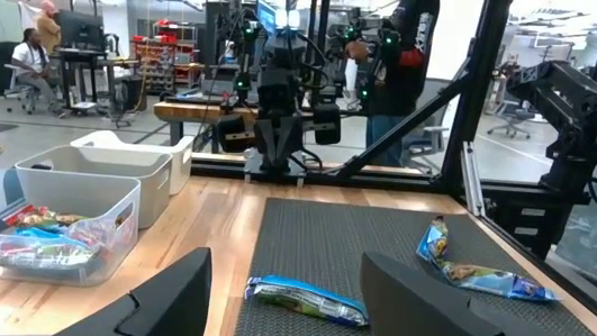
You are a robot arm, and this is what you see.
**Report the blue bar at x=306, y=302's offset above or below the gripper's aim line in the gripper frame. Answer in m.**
Go 0.161 metres down.

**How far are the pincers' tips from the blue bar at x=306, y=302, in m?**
About 0.269 metres straight-line.

